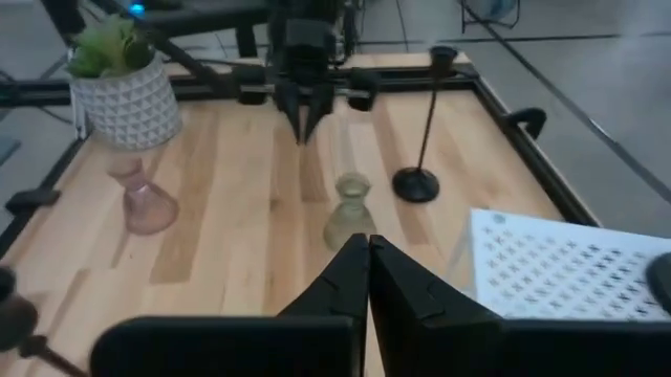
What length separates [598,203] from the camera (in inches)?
64.79

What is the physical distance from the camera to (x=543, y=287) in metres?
0.241

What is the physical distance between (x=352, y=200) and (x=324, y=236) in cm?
8.7

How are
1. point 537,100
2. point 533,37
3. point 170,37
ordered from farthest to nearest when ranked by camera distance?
1. point 533,37
2. point 537,100
3. point 170,37

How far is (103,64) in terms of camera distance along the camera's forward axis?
0.484 metres

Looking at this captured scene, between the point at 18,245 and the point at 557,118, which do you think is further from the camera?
the point at 557,118

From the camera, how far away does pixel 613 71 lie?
261.2 cm

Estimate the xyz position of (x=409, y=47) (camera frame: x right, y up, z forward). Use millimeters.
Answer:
(625, 1216, 2895)

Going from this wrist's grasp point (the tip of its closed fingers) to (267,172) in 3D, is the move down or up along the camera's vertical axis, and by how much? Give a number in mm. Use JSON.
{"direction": "up", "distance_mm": 47}

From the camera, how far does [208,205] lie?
0.478 metres

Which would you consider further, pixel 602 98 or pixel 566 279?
pixel 602 98

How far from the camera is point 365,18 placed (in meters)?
3.339

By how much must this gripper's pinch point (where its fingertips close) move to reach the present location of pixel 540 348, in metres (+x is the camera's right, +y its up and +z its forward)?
(0.011, 0.002, -0.073)

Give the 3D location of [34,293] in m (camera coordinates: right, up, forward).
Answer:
(-0.340, -0.116, 0.381)

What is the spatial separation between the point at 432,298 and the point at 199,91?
0.700 meters

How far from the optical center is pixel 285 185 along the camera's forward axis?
50.7 cm

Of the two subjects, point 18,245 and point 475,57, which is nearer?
point 18,245

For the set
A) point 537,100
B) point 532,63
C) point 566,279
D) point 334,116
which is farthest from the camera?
point 532,63

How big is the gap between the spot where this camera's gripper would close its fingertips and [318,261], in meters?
0.315

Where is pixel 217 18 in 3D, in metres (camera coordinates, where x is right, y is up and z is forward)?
(-0.300, 0.438, 0.862)

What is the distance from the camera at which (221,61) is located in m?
0.734

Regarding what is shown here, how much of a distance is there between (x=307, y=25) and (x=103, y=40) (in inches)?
12.30

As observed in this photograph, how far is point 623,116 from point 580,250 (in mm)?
2593

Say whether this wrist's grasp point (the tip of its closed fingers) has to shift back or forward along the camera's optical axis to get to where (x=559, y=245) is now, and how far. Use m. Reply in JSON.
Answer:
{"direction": "forward", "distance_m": 0.157}

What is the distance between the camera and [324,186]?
0.507 meters

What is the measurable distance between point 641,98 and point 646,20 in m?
1.680

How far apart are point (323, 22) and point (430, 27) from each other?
324.3cm
